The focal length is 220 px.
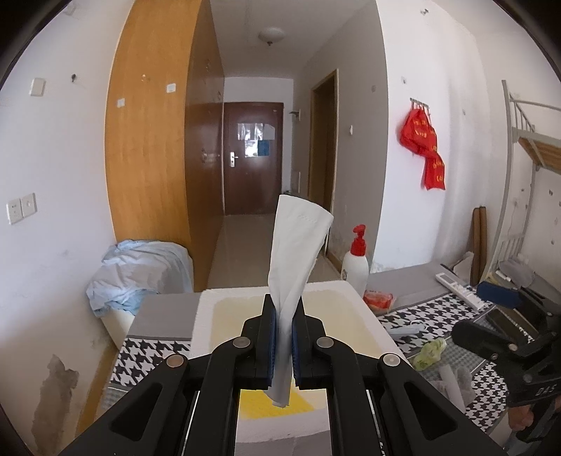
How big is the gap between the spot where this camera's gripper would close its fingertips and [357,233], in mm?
263

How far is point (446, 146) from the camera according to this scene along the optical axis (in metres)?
1.242

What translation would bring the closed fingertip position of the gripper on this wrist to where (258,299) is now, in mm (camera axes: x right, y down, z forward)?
(-26, 28, 106)

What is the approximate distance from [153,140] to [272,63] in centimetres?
253.4

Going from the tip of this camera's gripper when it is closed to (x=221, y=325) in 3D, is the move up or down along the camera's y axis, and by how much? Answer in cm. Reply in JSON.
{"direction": "down", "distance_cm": 5.0}

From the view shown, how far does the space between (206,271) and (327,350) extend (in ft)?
6.134

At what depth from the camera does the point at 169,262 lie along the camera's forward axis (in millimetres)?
1089

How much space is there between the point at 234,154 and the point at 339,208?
7.537 ft

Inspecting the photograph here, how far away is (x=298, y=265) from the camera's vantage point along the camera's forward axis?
4.48 inches

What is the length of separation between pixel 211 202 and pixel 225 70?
2297 millimetres

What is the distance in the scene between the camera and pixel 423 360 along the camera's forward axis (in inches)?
10.36

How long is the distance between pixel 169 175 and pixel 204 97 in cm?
94.1

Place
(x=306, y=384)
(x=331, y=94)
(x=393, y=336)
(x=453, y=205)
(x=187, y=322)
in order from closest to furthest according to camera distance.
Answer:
1. (x=306, y=384)
2. (x=393, y=336)
3. (x=187, y=322)
4. (x=453, y=205)
5. (x=331, y=94)

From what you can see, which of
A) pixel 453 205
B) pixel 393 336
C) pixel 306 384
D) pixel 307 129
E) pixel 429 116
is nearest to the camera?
pixel 306 384

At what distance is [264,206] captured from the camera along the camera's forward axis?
3.866 metres

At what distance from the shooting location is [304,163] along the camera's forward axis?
2925mm

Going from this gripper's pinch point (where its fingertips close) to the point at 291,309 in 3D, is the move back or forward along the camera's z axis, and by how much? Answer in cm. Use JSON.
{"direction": "back", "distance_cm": 2.8}

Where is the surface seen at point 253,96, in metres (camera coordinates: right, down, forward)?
(-0.486, -2.530, 3.055)

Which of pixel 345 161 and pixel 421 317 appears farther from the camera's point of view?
pixel 345 161

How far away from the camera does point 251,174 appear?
3.603 meters

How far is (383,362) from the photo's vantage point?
0.062 metres

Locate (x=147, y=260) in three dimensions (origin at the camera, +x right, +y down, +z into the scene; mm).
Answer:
(-768, 94, 1056)

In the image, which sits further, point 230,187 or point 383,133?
point 230,187

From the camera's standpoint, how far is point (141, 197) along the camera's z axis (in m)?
1.130

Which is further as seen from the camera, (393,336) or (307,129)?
(307,129)

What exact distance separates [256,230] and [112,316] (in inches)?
94.16

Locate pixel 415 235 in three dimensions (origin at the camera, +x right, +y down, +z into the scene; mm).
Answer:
(1069, -65, 1498)
